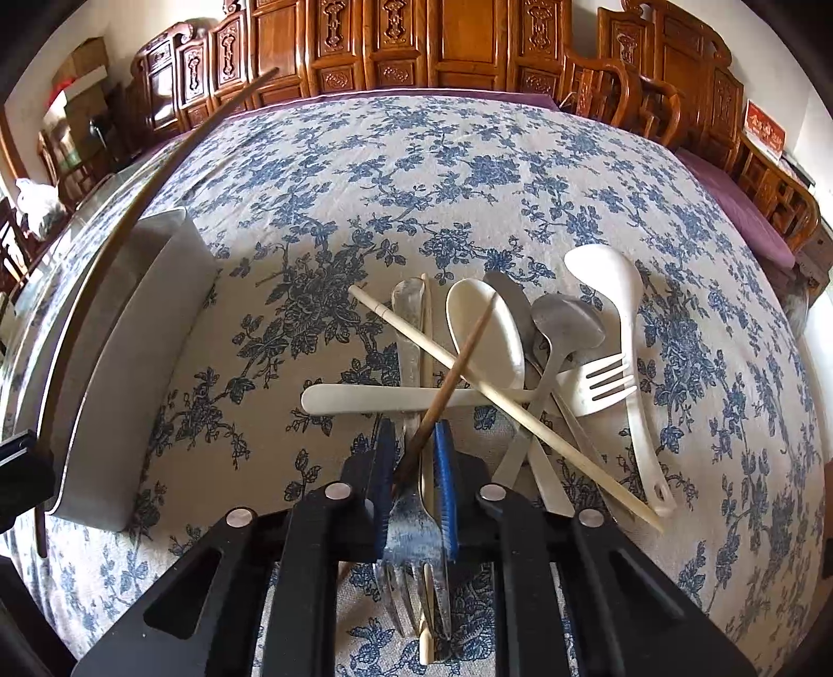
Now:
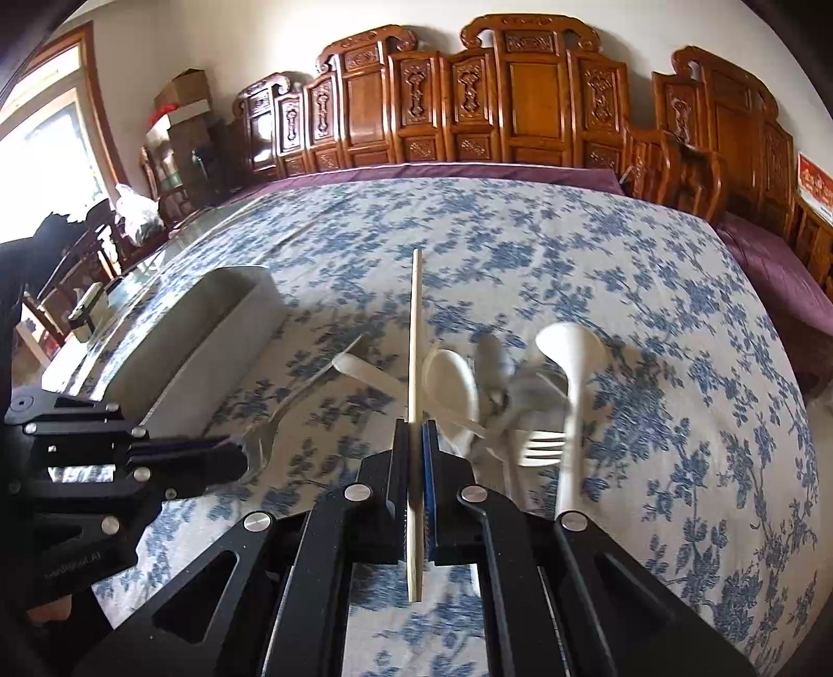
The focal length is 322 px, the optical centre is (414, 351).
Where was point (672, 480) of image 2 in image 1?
[725, 416]
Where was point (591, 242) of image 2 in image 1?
[573, 160]
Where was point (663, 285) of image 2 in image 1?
[657, 209]
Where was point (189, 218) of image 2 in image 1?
[90, 194]
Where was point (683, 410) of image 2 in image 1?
[715, 341]
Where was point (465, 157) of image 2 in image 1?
[386, 84]
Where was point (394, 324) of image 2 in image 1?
[376, 259]
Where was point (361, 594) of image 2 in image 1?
[461, 646]
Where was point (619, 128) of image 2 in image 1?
[558, 55]
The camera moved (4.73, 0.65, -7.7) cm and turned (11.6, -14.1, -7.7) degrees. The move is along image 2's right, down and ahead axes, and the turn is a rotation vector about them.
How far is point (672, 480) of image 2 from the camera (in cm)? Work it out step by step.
In image 1: (725, 416)
Lens distortion: too large to triangulate
Depth ≈ 13.9 cm
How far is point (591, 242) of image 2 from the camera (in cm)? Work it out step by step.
In image 1: (573, 160)
Lens distortion: too large to triangulate
Depth ≈ 33.2 cm
